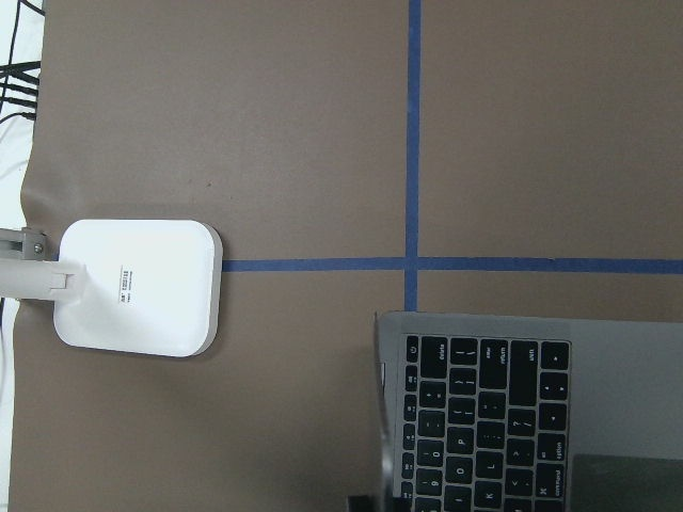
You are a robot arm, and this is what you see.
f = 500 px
Prompt: Quick one: depth of the spot at pixel (429, 278)? Roughly is fine. Don't use digits.
Response: fifteen inches

Prompt: I'm checking: the spot at pixel (94, 125) further than 9 inches from the camera? Answer yes or no.
Response: yes

Prompt: how about the spot at pixel (172, 181), is it farther than 7.5 inches from the camera
Answer yes or no.
Response: yes

Prompt: How far away does the spot at pixel (132, 76) sit from the point where this was shot? Roughly is fine. Don't use digits.
Response: nineteen inches

Prompt: farther from camera: the spot at pixel (168, 214) than the spot at pixel (399, 211)? Answer yes or no.
Response: yes

